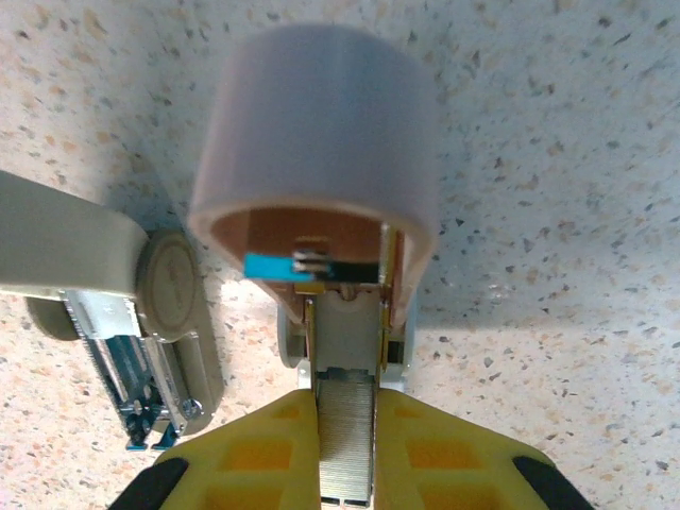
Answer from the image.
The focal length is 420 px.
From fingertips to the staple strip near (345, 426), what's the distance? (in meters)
0.003 m
